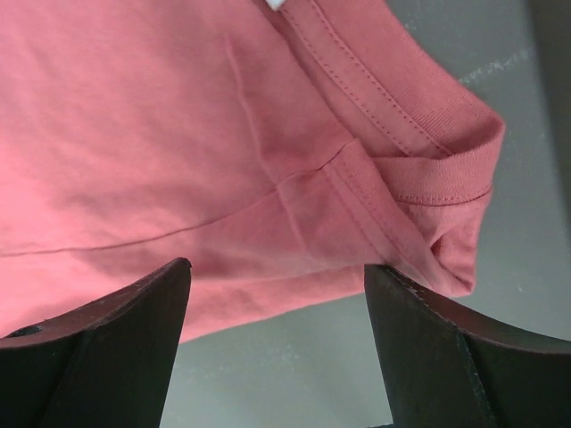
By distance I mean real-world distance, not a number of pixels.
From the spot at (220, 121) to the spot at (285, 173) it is 0.033m.
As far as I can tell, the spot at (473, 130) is 0.121m from the camera.
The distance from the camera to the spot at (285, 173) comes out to 0.132m.
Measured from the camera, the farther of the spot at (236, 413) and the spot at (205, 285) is the spot at (236, 413).
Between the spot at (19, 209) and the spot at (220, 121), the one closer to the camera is the spot at (220, 121).
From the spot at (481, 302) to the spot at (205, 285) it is 0.134m.
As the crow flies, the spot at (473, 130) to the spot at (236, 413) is 0.221m.
